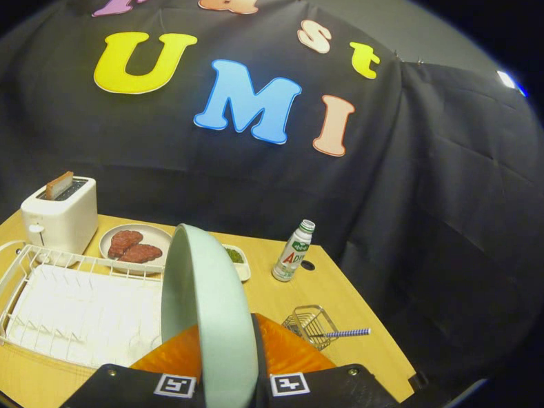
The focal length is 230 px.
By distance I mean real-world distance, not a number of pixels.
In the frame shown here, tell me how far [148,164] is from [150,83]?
1.033ft

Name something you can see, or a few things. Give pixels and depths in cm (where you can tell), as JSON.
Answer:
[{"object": "wooden table", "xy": [340, 296], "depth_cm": 60.2}, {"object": "black cloth wall", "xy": [445, 178]}]

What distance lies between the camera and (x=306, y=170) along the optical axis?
906 mm

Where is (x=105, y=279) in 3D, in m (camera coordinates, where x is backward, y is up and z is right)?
(-0.339, -0.168, -0.333)

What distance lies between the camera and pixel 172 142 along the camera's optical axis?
2.137 ft

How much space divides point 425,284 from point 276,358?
3.087ft

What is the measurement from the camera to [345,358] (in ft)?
1.183

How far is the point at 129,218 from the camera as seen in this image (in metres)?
0.674

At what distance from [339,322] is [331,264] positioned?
332 millimetres

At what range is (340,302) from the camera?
22.41 inches

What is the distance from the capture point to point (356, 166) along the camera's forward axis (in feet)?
3.264

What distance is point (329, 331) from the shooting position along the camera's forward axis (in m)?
0.438

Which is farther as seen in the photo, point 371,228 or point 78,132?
point 371,228

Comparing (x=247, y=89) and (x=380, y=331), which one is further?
(x=247, y=89)

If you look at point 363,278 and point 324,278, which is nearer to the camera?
point 324,278

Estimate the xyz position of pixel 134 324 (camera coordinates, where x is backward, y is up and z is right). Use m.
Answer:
(-0.281, -0.235, -0.232)

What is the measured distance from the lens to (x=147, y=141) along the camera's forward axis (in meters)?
0.612

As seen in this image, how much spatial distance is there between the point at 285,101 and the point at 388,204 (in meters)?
0.663
